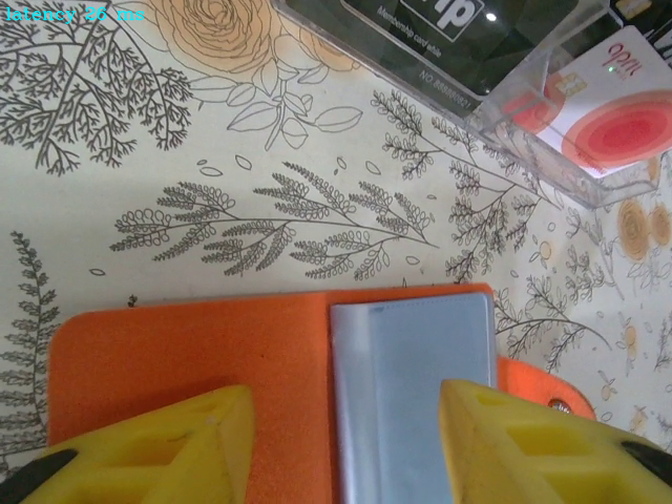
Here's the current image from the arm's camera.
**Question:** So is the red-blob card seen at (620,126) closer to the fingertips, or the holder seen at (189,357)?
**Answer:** The holder

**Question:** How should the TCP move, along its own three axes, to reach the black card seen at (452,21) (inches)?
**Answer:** Right 1.4 inches / up 3.2 inches / forward 3.5 inches

